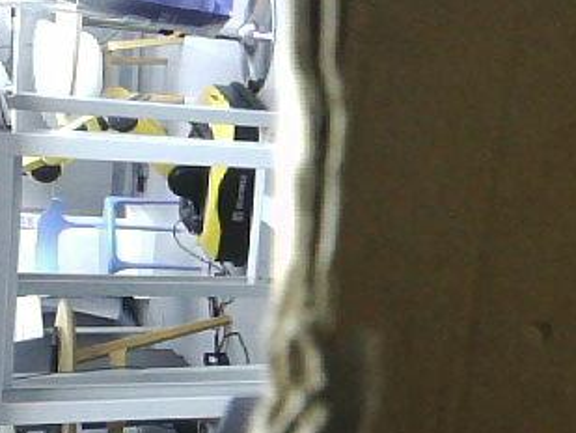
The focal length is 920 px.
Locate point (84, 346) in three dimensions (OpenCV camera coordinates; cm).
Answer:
(-80.6, 51.5, 365.2)

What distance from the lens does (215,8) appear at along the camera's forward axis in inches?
87.45

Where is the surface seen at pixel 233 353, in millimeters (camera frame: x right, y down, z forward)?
(-226, 574, 3843)

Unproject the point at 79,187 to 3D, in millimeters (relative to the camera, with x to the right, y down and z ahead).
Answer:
(-1118, -155, 4925)

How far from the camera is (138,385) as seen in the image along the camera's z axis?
6.984 ft

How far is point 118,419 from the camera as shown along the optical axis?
6.545 ft

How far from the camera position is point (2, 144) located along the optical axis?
1800 millimetres

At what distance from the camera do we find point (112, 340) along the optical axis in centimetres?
373.8

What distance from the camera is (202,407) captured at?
6.772ft

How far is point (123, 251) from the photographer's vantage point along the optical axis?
4.459 metres

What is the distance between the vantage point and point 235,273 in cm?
358.8

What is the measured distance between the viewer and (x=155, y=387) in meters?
2.132
